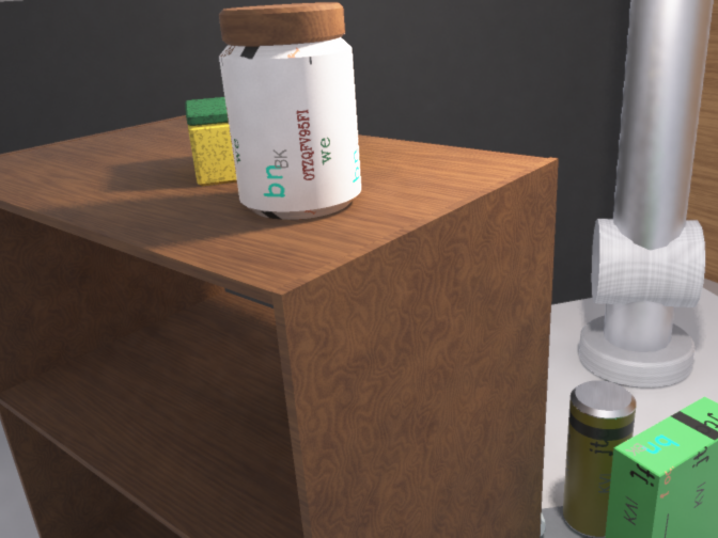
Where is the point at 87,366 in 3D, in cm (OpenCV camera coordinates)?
(-22.3, 8.0, 56.8)

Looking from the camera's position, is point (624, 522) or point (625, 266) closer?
point (624, 522)

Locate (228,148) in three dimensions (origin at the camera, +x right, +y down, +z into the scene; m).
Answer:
(-0.074, -0.068, 0.387)

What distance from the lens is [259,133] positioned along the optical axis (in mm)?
308

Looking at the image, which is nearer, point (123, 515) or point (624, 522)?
point (624, 522)

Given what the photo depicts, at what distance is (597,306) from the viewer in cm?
99.3

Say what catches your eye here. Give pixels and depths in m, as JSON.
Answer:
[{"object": "can", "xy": [592, 452], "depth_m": 0.551}, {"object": "jar", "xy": [291, 108], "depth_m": 0.301}]

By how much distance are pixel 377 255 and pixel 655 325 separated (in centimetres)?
61.2

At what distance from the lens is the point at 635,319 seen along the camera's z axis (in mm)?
790

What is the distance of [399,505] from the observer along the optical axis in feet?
1.12

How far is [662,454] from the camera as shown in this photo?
17.33 inches

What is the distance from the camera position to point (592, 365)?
0.82m

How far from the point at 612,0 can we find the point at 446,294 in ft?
2.51

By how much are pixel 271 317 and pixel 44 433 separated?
0.21 m

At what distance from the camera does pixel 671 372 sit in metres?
0.78

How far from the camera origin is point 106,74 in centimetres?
81.4

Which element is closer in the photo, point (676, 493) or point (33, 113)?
point (676, 493)

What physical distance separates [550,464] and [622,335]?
21.2 cm
